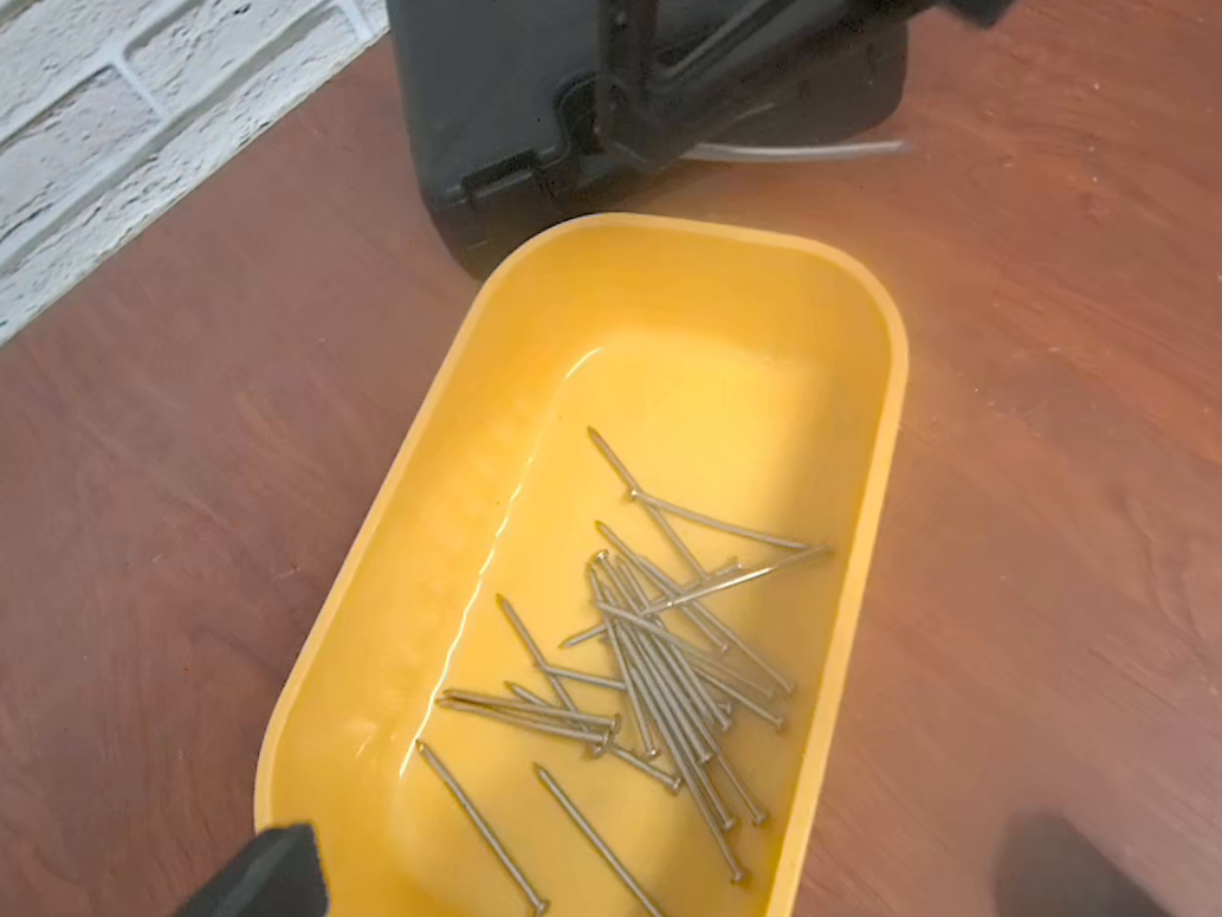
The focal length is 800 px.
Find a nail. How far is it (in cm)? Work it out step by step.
Pixel: (537, 902)
Edges: (424, 742), (543, 914)
Apparent size = sqrt((543 - 424)^2 + (914 - 742)^2) = 209 px
Real size ≈ 7.2 cm
Distance = focal length * real size / apparent size = 800 * 7.2 / 209 = 27.6 cm
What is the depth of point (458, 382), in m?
0.301
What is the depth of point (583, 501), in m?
0.334
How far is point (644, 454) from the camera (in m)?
0.339
